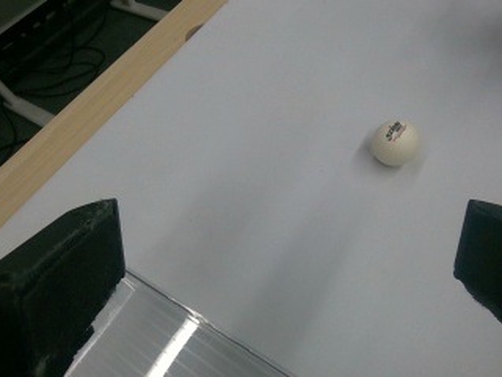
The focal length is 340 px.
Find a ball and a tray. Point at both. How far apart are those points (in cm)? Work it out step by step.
Ball: at (396, 142), depth: about 28.5 cm
Tray: at (163, 336), depth: about 26.6 cm
Gap in the image plane: about 24.5 cm
Depth gap = 28.5 - 26.6 = 1.9 cm
Distance = sqrt(gap in the image plane^2 + depth gap^2) = sqrt(24.5^2 + 1.9^2) = 24.6 cm
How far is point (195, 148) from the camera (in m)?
0.363
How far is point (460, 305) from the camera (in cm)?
25.0
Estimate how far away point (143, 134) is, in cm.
38.5
